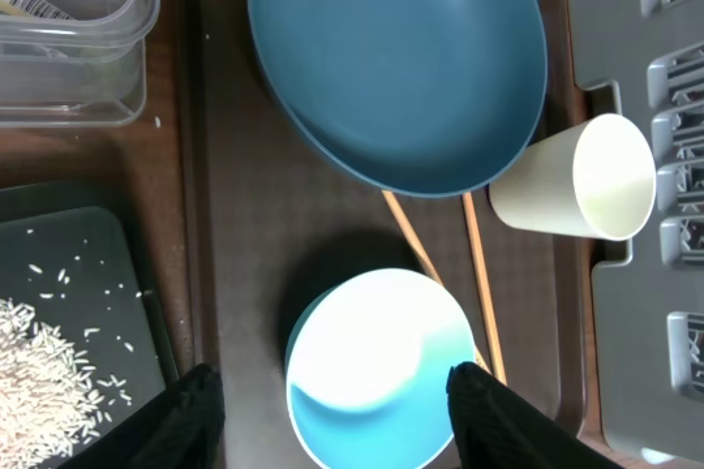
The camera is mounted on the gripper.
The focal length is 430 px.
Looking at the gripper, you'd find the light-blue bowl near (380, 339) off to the right in this shot.
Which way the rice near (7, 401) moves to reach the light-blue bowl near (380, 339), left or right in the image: right.
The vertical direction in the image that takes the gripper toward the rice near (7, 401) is down.
